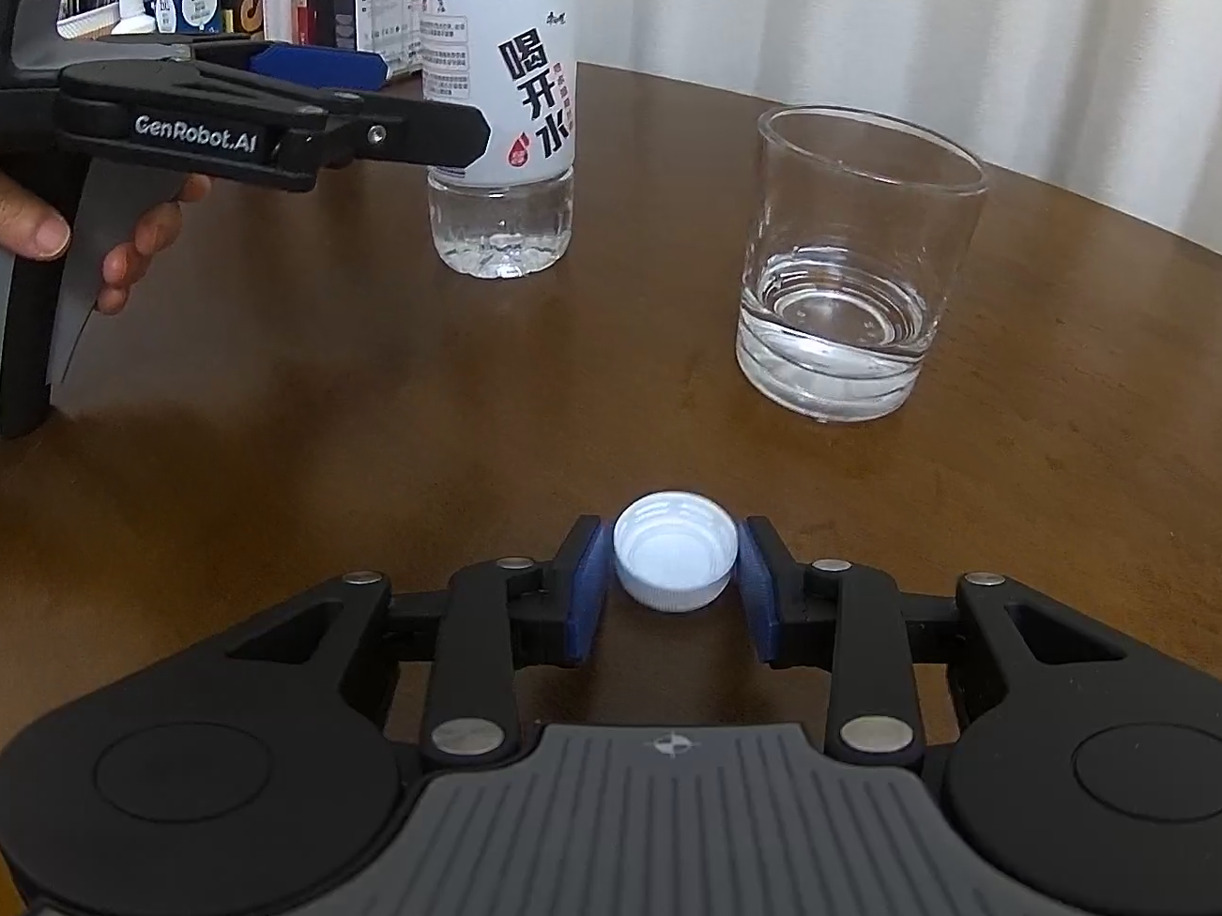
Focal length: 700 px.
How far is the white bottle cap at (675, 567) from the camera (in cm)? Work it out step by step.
True size ≈ 2.5 cm
Endpoints: (675, 491), (675, 613)
Size in the image = 613 - 491 = 122 px
Depth = focal length * true size / size in the image = 700 * 2.5 / 122 = 14.3 cm
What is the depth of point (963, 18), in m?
0.47
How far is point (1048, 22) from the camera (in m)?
0.45
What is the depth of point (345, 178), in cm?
34.9
